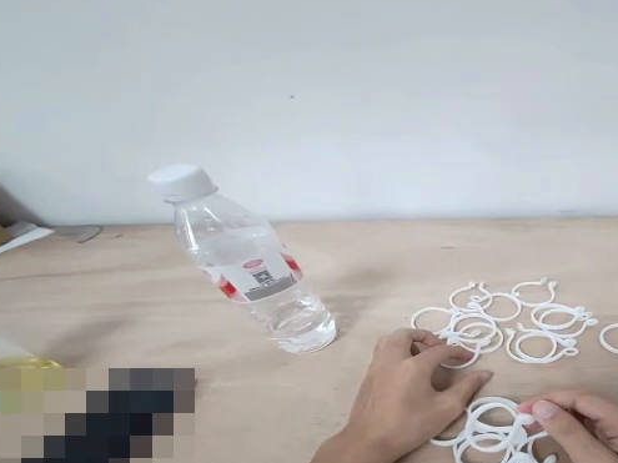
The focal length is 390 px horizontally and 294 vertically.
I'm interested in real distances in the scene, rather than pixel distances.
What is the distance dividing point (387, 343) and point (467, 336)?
0.277 feet

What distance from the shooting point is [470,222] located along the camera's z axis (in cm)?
53.4

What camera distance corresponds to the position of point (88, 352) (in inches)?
19.59

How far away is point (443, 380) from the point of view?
301mm

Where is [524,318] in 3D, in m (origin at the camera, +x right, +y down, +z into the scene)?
(0.201, 0.105, 0.327)

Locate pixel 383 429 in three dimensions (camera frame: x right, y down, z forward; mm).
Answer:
(41, 171, 230)

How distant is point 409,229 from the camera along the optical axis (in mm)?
554

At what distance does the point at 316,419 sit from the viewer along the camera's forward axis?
0.305 meters

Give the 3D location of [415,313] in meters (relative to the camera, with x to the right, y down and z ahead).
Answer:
(0.103, 0.108, 0.387)

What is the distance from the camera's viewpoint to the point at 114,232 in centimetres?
80.9

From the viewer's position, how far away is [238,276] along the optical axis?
0.319 m

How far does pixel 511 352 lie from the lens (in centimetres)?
29.7

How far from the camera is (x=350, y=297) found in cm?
45.0
